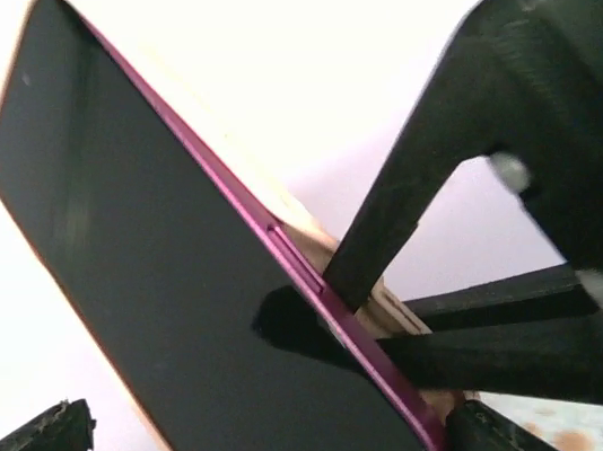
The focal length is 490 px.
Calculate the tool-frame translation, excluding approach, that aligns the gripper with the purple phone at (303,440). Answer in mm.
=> Right: 8 millimetres; down: 12 millimetres
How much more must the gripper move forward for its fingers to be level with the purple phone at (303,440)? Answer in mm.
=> 8 millimetres
